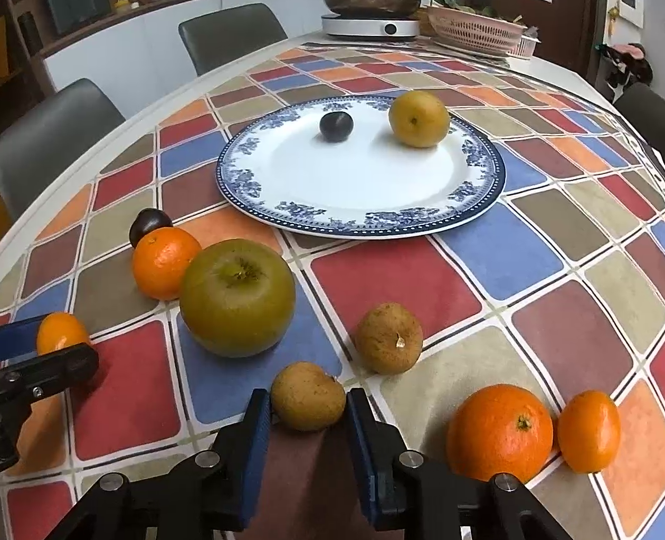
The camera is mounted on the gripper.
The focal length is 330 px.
**Question:** Camera-to-pixel (330, 152) range?
a: 1079 millimeters
b: 246 millimeters
c: 117 millimeters
d: 515 millimeters
**Answer:** b

**Question:** In three-dimensional space, how far apart are pixel (330, 152) and pixel (37, 371)?
a: 237 millimeters
b: 95 millimeters
c: 150 millimeters
d: 374 millimeters
**Answer:** a

**Question:** distance camera pixel (37, 371)
a: 86 millimeters
b: 126 millimeters
**Answer:** a

**Question:** Report the depth value at pixel (522, 352).
a: 31 millimeters
b: 64 millimeters
c: 15 millimeters
d: 133 millimeters
**Answer:** d

**Question:** am i right that pixel (141, 163) is further from camera than pixel (34, 274)
a: No
b: Yes
**Answer:** b

**Question:** Need depth of pixel (350, 70) from the camera.
a: 896 millimeters
b: 431 millimeters
c: 207 millimeters
d: 99 millimeters
**Answer:** b

**Question:** What's the distance from my viewpoint to pixel (512, 107)?
a: 136 millimeters
b: 343 millimeters
c: 85 millimeters
d: 216 millimeters
**Answer:** b

